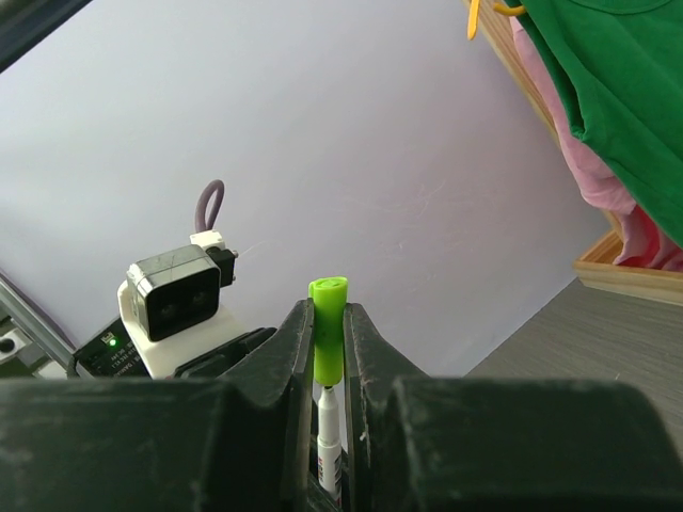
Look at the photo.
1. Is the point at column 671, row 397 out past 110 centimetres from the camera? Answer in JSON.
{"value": false}
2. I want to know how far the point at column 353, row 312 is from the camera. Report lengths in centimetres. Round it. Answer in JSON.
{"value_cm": 13}
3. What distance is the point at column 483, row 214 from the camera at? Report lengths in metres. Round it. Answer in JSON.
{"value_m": 0.82}
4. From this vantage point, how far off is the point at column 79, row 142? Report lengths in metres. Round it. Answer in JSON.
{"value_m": 0.72}
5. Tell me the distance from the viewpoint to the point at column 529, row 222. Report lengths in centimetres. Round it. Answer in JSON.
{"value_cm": 83}
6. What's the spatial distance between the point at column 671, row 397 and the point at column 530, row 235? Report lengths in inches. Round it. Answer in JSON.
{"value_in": 16}
